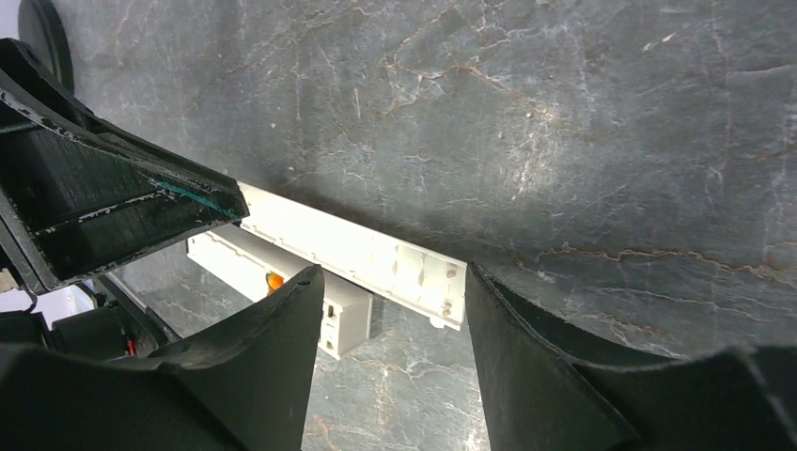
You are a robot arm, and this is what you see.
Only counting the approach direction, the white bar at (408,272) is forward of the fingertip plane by 0.011 metres.
